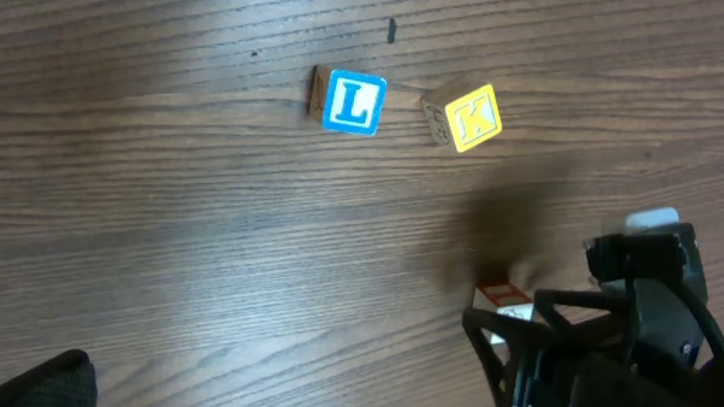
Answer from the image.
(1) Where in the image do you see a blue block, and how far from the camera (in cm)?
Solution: 352,104, 24 cm
